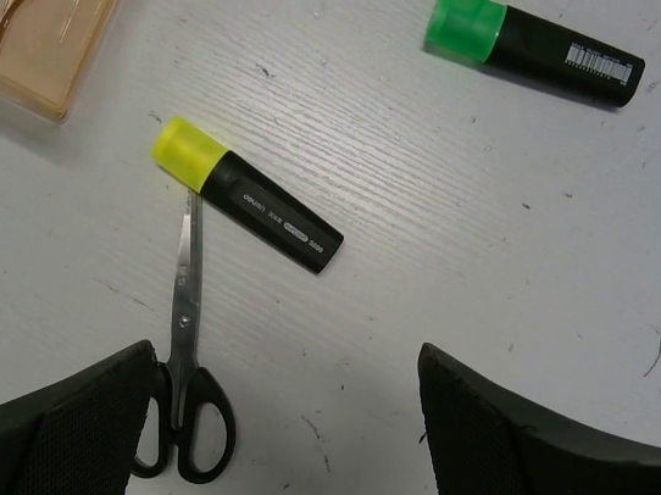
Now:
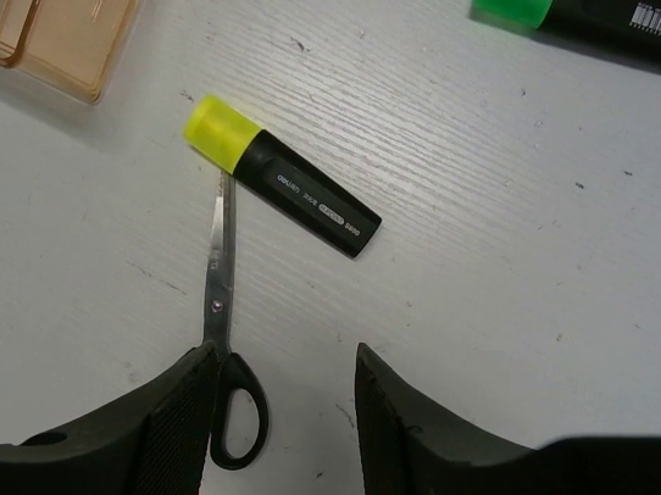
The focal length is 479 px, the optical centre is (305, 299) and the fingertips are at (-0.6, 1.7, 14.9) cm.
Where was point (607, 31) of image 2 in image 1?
[546, 67]
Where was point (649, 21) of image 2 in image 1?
[581, 59]
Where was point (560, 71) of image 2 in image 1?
[506, 101]
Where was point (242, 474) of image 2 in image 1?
[207, 488]
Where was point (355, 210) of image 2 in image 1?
[318, 228]
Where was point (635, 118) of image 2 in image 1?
[574, 145]
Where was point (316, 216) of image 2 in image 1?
[281, 234]
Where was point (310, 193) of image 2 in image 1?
[275, 211]
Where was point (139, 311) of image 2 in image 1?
[106, 327]
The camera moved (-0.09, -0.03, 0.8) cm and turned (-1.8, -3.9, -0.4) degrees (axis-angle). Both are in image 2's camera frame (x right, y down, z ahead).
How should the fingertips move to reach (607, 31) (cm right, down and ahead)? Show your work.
In image 1: (546, 67)
Lens distortion: small, but the point shifts too little to triangulate reliably
Depth ~ 20.8 cm
Right of the camera ~ 13.3 cm
Down from the camera ~ -11.8 cm
Offset = (right, down, depth) - fingertips = (13.3, -11.8, 20.8) - (-0.6, 1.7, 14.9) = (13.9, -13.5, 5.9) cm
Between the fingers? no
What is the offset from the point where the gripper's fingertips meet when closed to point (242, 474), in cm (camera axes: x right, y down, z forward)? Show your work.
In image 1: (207, 488)
Lens distortion: small
With the camera's turn undone = (207, 488) rotated by (1.8, 3.9, 0.4) degrees = (240, 468)
Disparity in y = 468 - 474 = -6 px, too small to triangulate
Depth ~ 26.2 cm
Right of the camera = (x - centre x) * depth / focal length = (242 - 305) * 26.2 / 479 = -3.4 cm
Down from the camera = (y - centre y) * depth / focal length = (474 - 299) * 26.2 / 479 = 9.6 cm
Offset = (right, down, depth) - fingertips = (-3.4, 9.6, 26.2) - (-0.6, 1.7, 14.9) = (-2.8, 7.9, 11.3) cm
Between the fingers? no
